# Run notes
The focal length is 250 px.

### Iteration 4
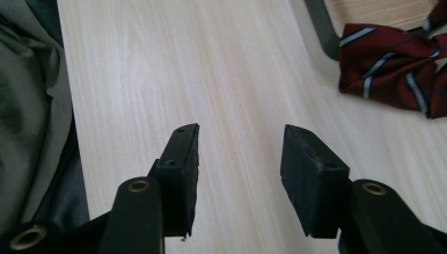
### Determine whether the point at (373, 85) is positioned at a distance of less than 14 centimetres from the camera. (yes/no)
No.


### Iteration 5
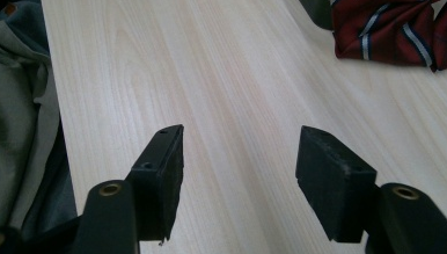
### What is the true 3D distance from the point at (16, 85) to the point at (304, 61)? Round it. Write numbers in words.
Thirty centimetres.


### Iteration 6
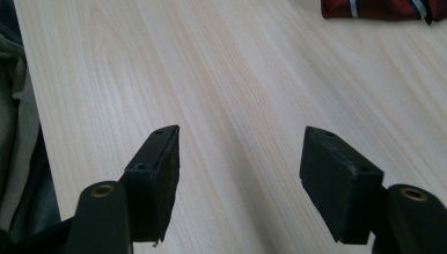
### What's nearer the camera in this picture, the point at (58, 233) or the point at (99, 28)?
The point at (58, 233).

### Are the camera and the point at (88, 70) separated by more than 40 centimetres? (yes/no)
No.

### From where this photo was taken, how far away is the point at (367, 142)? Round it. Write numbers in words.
Sixteen centimetres.

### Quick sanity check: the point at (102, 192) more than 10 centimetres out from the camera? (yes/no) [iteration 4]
Yes.

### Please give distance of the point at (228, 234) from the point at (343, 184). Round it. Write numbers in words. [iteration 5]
Twelve centimetres.

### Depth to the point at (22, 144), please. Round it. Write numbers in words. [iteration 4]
Twenty-seven centimetres.

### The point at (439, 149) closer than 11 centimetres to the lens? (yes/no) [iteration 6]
No.

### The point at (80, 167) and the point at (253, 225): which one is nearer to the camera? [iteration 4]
The point at (253, 225).

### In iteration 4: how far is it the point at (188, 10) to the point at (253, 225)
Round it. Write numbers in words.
Twenty centimetres.

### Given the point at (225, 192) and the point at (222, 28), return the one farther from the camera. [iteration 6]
The point at (222, 28).

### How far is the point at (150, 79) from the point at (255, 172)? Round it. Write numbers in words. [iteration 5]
Twelve centimetres.

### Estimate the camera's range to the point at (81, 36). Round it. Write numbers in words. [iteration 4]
Twenty-four centimetres.

